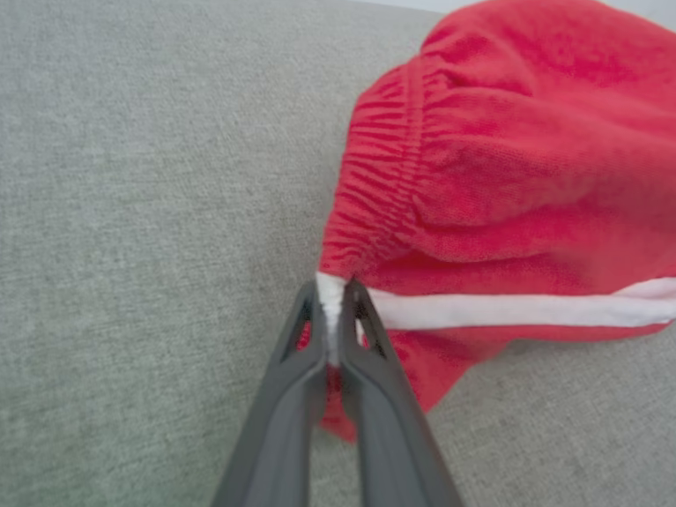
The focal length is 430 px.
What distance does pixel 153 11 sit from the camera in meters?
0.214

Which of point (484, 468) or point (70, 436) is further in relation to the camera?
point (484, 468)

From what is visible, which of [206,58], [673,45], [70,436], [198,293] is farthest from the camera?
[206,58]

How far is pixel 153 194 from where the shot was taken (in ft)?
0.453

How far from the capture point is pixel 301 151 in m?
0.174

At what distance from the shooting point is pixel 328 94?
0.686 ft

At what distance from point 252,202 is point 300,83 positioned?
8.9 cm

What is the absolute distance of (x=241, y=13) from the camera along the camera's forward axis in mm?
239

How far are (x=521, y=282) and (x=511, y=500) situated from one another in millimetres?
60

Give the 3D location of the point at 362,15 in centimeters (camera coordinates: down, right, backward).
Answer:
(-17.0, 1.8, -30.1)

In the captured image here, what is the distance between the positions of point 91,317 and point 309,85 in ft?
0.490

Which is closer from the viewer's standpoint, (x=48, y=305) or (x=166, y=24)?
(x=48, y=305)

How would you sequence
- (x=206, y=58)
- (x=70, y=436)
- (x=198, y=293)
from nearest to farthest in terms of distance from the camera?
(x=70, y=436), (x=198, y=293), (x=206, y=58)

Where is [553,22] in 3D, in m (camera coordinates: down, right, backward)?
(-0.073, 0.068, -0.134)

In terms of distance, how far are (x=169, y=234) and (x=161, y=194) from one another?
0.017 metres

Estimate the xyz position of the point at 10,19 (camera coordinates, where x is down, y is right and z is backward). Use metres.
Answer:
(-0.103, -0.145, -0.177)

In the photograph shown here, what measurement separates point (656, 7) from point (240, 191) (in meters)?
0.979

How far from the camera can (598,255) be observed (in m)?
0.136

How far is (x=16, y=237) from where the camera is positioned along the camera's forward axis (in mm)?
115

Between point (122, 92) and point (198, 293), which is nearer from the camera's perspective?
point (198, 293)

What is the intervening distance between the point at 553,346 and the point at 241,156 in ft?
0.434

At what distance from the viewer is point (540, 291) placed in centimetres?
13.9

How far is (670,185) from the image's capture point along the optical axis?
0.415 ft
